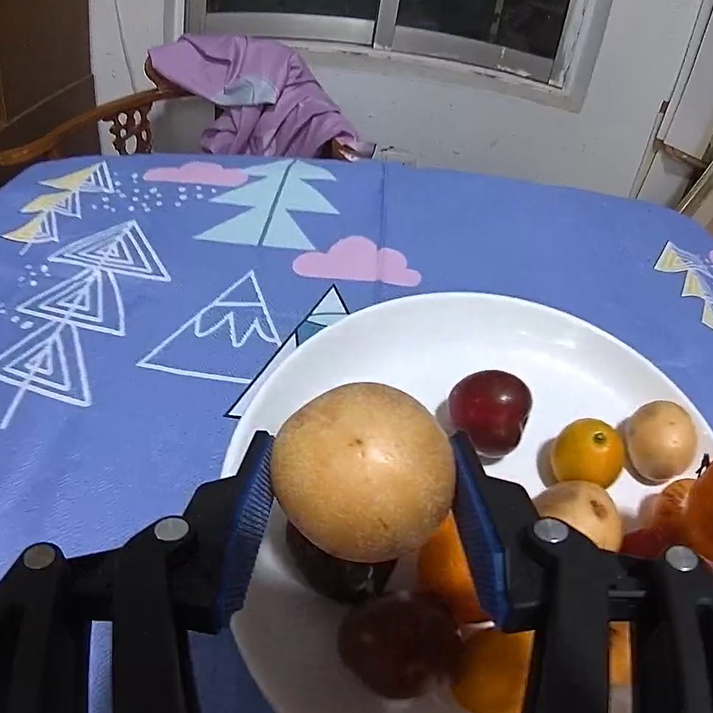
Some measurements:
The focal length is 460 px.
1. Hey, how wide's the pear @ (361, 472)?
Around 4.3cm across.
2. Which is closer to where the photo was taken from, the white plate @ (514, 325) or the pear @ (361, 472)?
The pear is nearer the lens.
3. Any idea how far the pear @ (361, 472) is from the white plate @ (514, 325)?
approx 18.4cm
